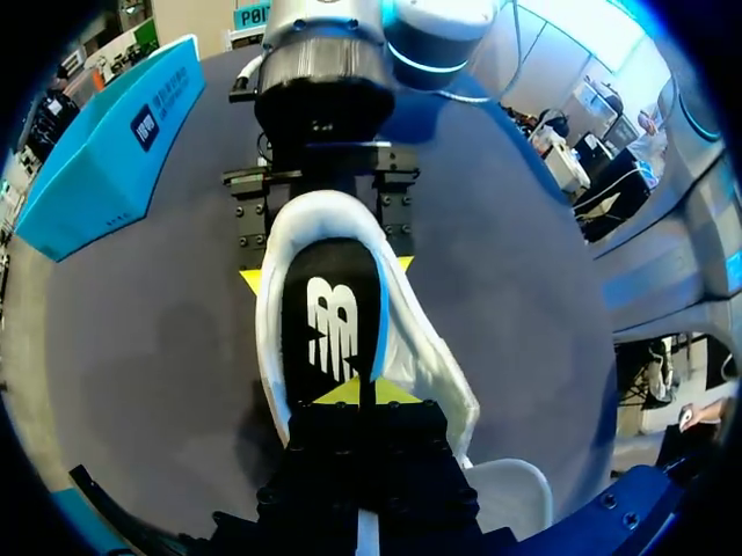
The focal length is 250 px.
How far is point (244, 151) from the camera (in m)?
0.247
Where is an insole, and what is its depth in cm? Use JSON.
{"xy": [331, 301], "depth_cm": 11.0}
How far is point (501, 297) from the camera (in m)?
0.231
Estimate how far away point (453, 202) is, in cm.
26.1
